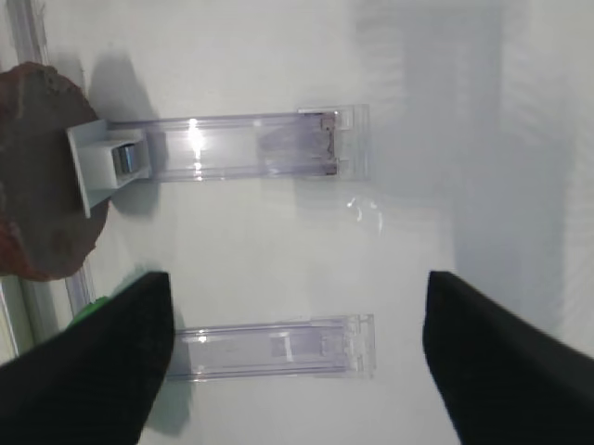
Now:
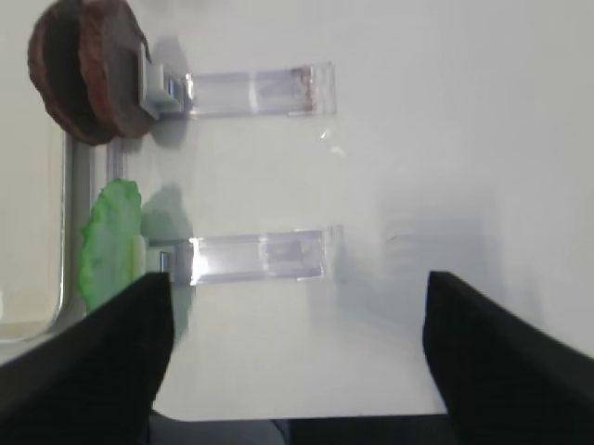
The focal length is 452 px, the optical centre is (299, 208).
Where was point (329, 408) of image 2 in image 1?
out of view
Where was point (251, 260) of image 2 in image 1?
[260, 351]
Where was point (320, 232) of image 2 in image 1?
[345, 318]
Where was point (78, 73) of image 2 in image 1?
out of view
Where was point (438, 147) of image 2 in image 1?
[507, 223]
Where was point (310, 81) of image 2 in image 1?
[334, 130]
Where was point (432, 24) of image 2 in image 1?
[530, 39]
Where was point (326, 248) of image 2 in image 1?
[350, 340]
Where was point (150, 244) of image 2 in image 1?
hidden
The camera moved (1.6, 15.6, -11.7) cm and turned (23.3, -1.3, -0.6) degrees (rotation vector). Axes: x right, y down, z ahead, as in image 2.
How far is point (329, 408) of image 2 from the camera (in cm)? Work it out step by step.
Same point in image 1: out of view, so can't triangulate
Estimated depth ≈ 32.9 cm
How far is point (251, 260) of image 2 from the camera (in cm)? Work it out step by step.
Same point in image 1: (260, 351)
Lens distortion: small
Corrected for the turn = (260, 351) rotated by (-23.3, 1.3, 0.6) degrees = (259, 598)
Disparity in y = 598 − 260 = 338 px
Pixels from centre = 598 − 208 = 390 px
Depth = (focal length × move down − pixels from centre × move ahead) ÷ disparity = (452 × 15.6 − 390 × (-11.7)) ÷ 338 = (7051.2 − (-4563)) ÷ 338 = 11614.2 ÷ 338 = 34.4 cm
